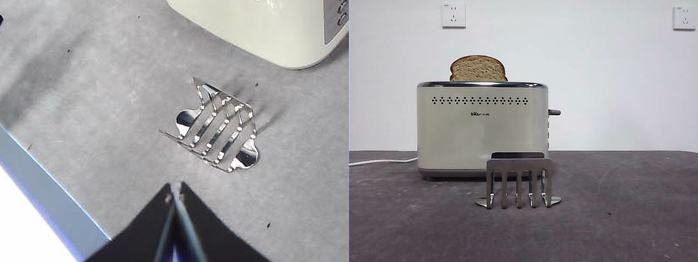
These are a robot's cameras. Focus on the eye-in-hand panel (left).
1. Operator question: is the rack @ column 218, row 128 to the gripper's left in this view?
No
2. How far off is the rack @ column 218, row 128 from whoever took this picture? Measure in cm.
46.5
